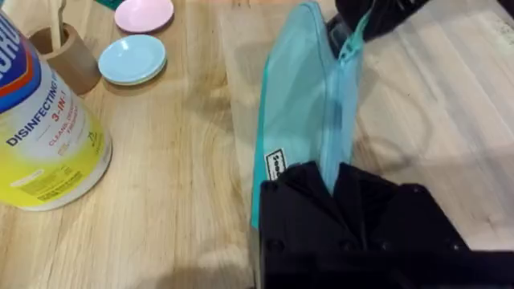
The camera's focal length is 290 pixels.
1. Measure the width of the light-blue dish @ x=132, y=58 from the image.
around 3.2 inches
2. Estimate depth: the light-blue dish @ x=132, y=58.
around 13.9 inches
